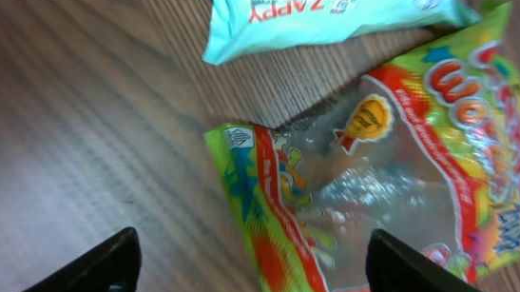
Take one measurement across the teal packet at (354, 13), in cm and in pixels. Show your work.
Physical span ≈ 12.3 cm
Endpoints: (212, 13), (475, 13)
Apparent span = 475 − 212 = 263 px
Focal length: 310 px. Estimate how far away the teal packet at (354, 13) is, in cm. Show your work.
Distance = focal length × physical span ÷ apparent span = 310 × 12.3 ÷ 263 = 14.5 cm
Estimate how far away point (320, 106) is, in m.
0.169
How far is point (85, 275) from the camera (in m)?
0.066
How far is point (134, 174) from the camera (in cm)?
16.9
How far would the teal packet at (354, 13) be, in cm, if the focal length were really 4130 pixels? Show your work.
Distance = focal length × physical span ÷ apparent span = 4130 × 12.3 ÷ 263 = 193.2 cm
